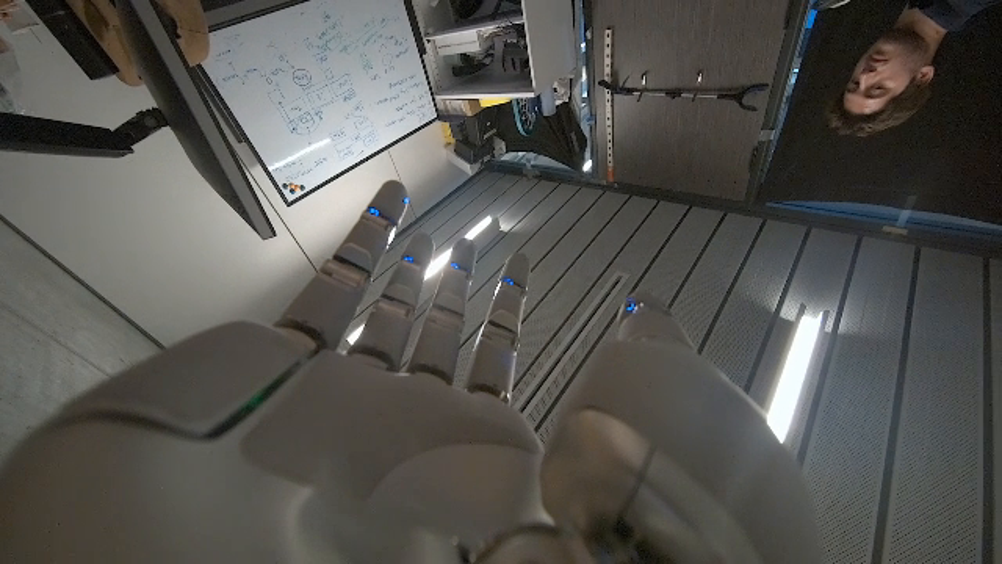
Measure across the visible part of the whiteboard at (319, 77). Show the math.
Real span ≈ 108.9 cm
Opposite edges: (240, 125), (408, 25)
Span in pixels = √((408 - 240)² + (125 - 25)²) = 196 px
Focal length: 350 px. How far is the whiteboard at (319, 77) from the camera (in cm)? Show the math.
Distance from the camera = focal length × real span / span in pixels = 350 × 108.9 / 196 = 194.5 cm
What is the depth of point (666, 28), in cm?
185.7
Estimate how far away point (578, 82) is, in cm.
226.0
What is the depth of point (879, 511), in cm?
108.6
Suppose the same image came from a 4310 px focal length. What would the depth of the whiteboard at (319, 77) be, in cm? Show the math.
Distance from the camera = focal length × real span / span in pixels = 4310 × 108.9 / 196 = 2394.7 cm
